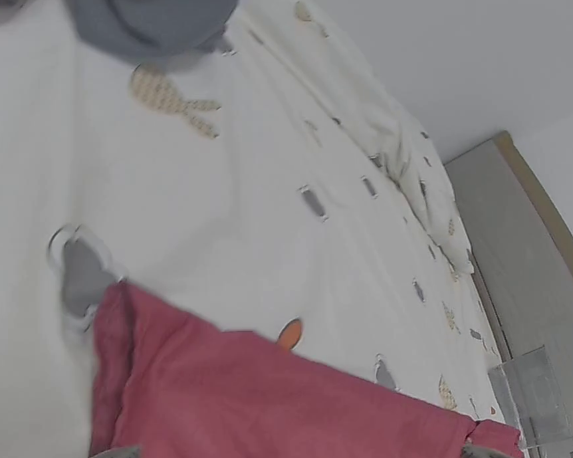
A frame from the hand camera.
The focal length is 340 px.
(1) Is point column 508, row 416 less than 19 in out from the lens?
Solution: No
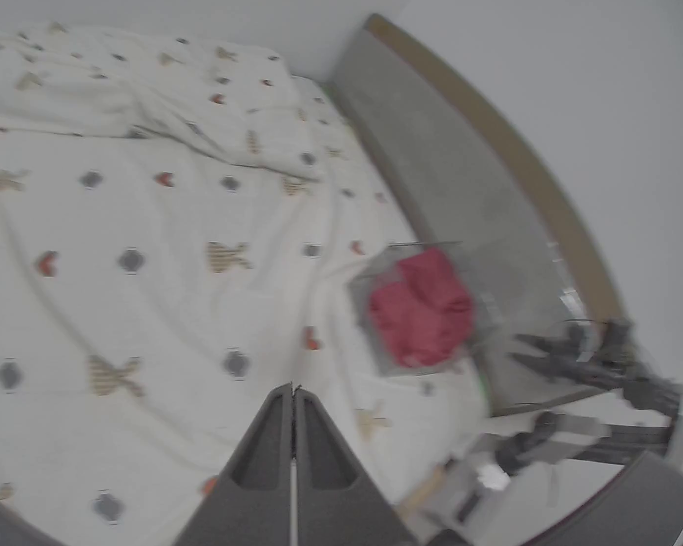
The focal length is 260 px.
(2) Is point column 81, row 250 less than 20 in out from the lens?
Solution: Yes
